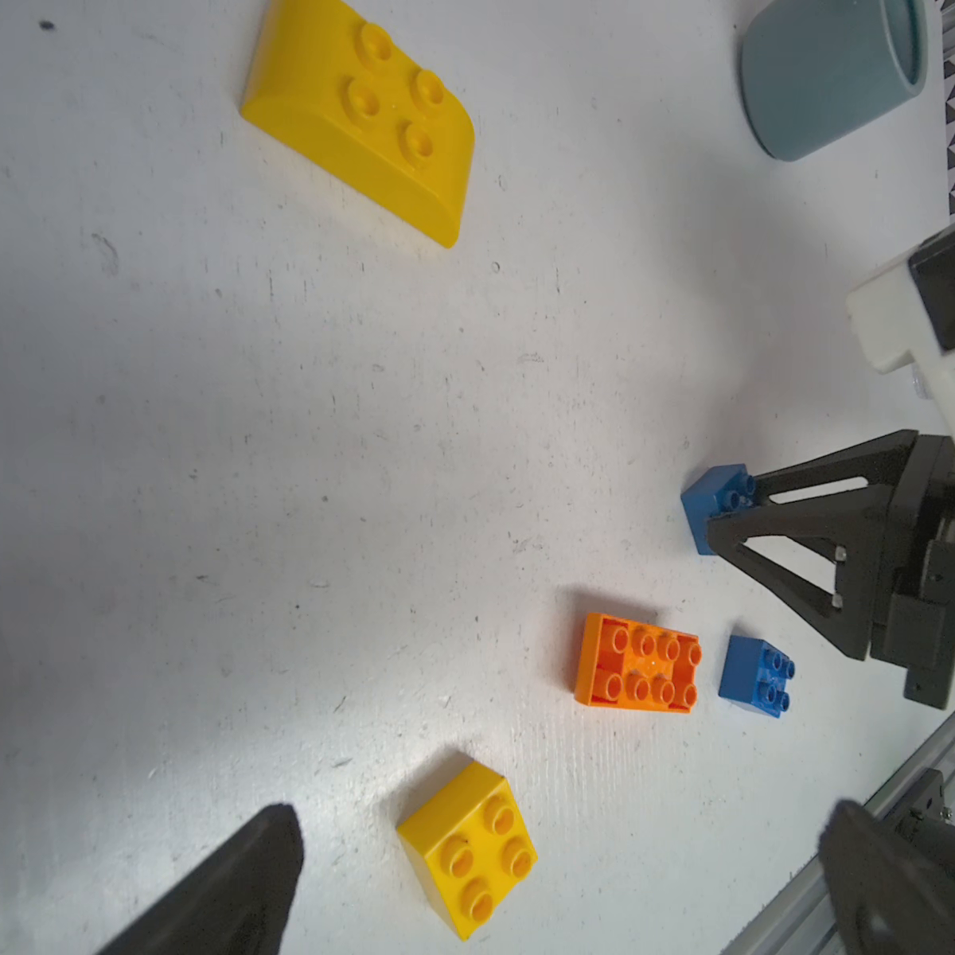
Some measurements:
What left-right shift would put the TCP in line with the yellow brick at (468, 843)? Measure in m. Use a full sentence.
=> Compared with the fingertips, the yellow brick at (468, 843) sits off to the side by 0.018 m to the left.
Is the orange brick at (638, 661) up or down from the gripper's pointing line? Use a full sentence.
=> In the gripper's frame, pointing straight at the orange brick at (638, 661) requires the gripper to move down.
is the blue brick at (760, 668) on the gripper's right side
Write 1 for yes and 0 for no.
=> 1
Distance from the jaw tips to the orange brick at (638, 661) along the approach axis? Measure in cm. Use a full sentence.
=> To be level with the orange brick at (638, 661), the gripper must still advance 10.8 cm.
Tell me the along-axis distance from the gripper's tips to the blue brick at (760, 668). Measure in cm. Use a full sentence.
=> Projected onto the approach axis, the distance from the fingertips to the blue brick at (760, 668) comes to 15.0 cm.
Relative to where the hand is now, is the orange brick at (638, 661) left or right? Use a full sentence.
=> To reach the orange brick at (638, 661), the hand has to go right.
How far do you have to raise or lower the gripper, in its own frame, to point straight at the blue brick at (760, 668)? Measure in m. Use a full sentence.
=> In the tool frame, the vertical correction needed to align with the blue brick at (760, 668) is 0.106 m down.
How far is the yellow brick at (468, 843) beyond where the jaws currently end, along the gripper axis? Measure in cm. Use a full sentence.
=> Projected onto the approach axis, the distance from the fingertips to the yellow brick at (468, 843) comes to 4.0 cm.
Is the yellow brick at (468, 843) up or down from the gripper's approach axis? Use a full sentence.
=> To aim directly at the yellow brick at (468, 843), the end effector must shift, in its own frame, down.
